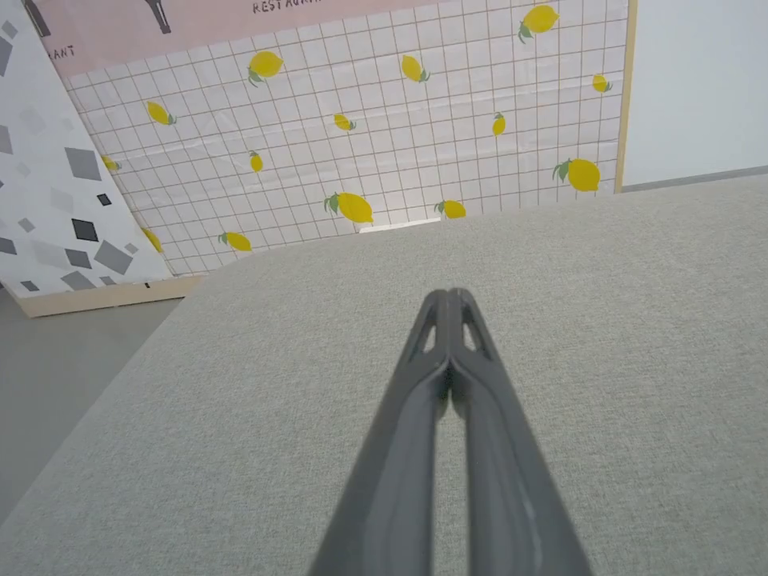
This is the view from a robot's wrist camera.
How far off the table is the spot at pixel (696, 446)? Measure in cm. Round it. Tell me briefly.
Its height is 0 cm.
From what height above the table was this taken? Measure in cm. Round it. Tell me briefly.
The camera is at 23 cm.
